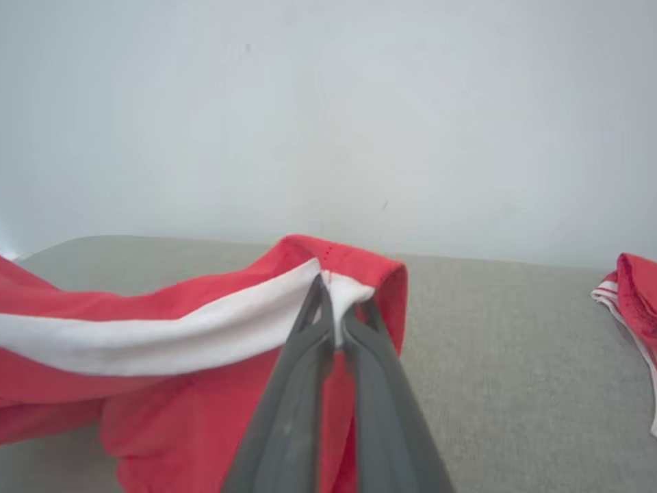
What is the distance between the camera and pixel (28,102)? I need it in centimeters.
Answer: That's 69.5 centimeters.
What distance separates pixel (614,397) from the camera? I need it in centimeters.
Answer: It's 19.3 centimeters away.
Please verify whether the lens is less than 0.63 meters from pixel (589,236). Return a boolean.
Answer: True
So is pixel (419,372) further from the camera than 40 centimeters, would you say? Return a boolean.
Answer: False
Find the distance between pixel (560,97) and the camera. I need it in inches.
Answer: I'd estimate 15.5 inches.
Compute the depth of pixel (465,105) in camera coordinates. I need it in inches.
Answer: Looks like 17.2 inches.
